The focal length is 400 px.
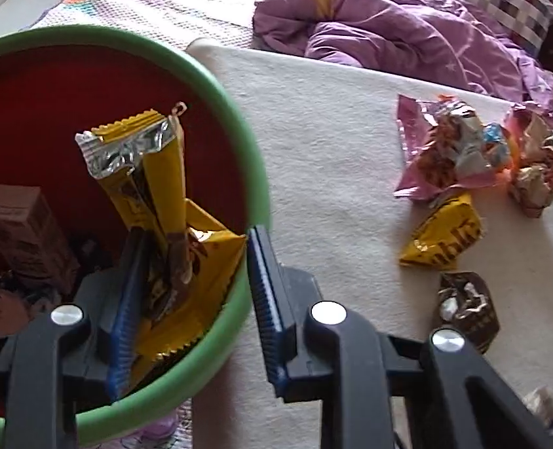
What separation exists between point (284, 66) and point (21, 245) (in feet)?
0.940

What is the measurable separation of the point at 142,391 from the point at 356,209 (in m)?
0.200

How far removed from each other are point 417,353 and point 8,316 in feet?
1.059

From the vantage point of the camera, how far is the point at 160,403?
0.139 metres

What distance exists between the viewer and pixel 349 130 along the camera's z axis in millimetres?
338

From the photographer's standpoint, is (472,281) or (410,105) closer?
(472,281)

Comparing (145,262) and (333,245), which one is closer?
(145,262)

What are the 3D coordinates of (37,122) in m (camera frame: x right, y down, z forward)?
(-0.169, -0.068, 0.244)

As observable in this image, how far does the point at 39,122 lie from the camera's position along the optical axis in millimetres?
246

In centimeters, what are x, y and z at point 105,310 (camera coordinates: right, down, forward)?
(-3.7, 2.1, 8.3)

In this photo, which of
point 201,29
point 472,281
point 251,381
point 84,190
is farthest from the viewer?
point 201,29

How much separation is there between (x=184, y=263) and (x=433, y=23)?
1.242 meters

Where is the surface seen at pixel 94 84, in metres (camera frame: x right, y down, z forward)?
(-0.119, -0.090, 0.234)

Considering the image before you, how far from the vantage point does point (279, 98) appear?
0.333m

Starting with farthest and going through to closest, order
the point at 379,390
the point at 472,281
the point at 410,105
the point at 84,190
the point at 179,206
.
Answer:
the point at 410,105 > the point at 84,190 > the point at 472,281 > the point at 179,206 > the point at 379,390

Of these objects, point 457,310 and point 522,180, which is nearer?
point 457,310

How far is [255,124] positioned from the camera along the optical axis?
1.003 feet

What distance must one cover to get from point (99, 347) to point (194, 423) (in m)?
0.137

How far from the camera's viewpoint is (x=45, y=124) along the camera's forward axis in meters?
0.249

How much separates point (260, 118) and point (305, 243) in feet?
0.372

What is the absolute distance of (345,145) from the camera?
32.5 centimetres

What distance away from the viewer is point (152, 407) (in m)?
0.137

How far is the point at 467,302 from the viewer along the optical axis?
0.746 feet
